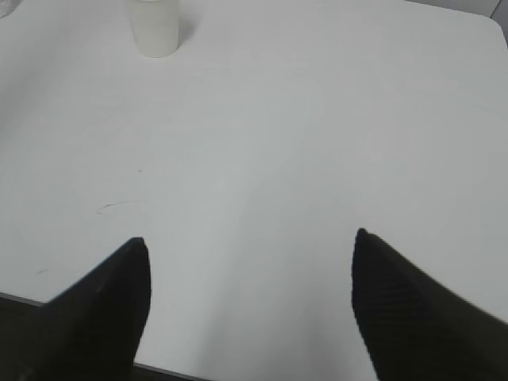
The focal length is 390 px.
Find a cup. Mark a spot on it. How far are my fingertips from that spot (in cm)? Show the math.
Where the fingertips would meet: at (252, 257), depth ≈ 12.1 cm
Cup: at (155, 27), depth ≈ 45.8 cm
Ahead = object depth - fingertip depth = 45.8 - 12.1 = 33.7 cm
Right of the fingertips ≈ -11.6 cm
Down from the fingertips ≈ -20.0 cm
Straight-line distance = √(ahead² + right² + down²) = √(33.7² + (-11.6)² + (-20.0)²) = 40.9 cm
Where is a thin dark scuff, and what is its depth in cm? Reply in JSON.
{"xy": [117, 205], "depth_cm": 37.0}
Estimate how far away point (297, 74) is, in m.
0.516
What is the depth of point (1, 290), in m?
0.312
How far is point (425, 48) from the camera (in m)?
0.582
